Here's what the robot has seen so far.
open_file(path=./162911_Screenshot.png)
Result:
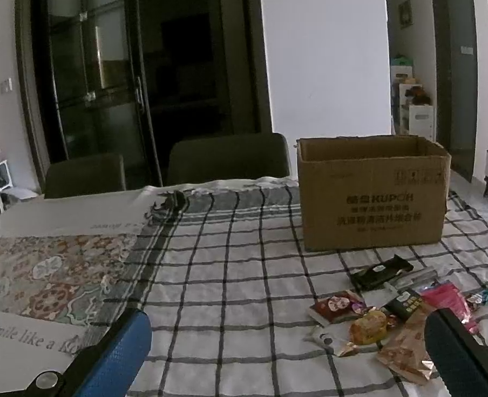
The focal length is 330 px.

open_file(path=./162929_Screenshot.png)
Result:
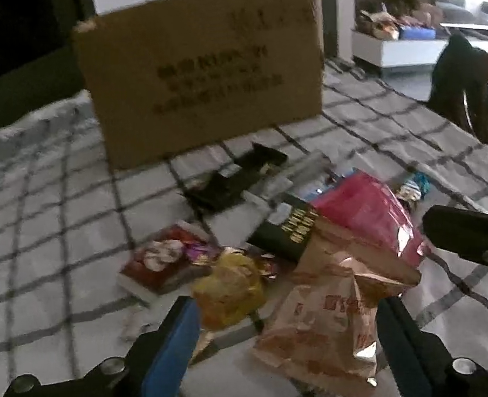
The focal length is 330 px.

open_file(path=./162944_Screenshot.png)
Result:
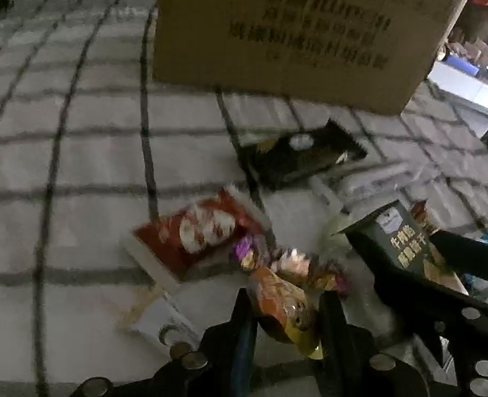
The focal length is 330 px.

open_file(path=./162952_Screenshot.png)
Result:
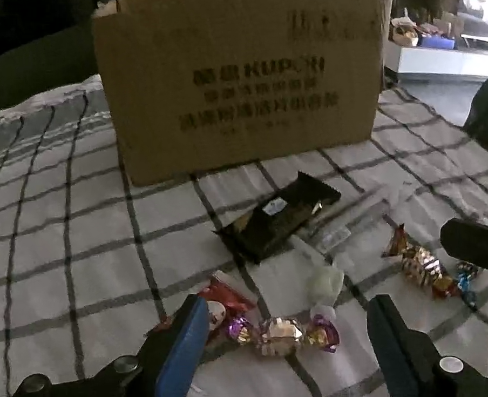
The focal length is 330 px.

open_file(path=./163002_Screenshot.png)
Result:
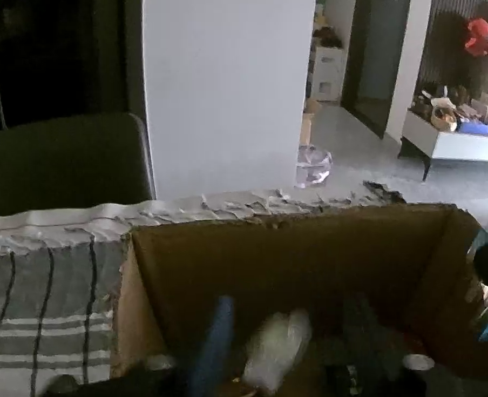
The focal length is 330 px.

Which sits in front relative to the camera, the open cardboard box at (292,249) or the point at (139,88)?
the open cardboard box at (292,249)
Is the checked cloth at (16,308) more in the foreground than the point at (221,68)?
yep
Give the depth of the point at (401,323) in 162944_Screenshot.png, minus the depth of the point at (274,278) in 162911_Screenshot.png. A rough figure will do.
-12 inches
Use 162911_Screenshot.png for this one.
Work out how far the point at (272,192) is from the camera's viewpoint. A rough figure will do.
around 31 inches
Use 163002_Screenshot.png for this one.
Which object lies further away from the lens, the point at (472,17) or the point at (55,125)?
the point at (472,17)
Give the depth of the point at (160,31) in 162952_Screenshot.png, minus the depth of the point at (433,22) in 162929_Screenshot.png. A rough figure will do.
-71 inches
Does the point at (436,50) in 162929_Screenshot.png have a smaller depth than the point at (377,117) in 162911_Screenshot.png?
nope
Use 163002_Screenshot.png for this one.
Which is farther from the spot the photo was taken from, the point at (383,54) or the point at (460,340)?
the point at (383,54)
